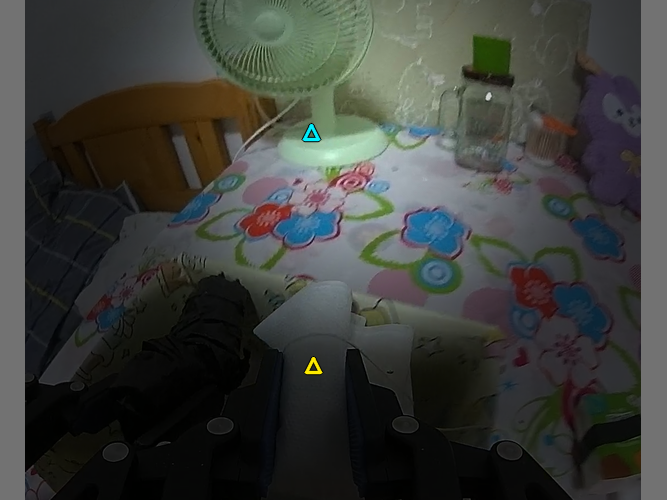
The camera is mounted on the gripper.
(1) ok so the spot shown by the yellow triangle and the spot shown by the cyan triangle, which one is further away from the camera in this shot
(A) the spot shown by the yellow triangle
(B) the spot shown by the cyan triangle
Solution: B
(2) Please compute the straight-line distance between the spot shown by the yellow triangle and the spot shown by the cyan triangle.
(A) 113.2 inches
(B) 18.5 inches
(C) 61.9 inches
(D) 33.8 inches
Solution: B
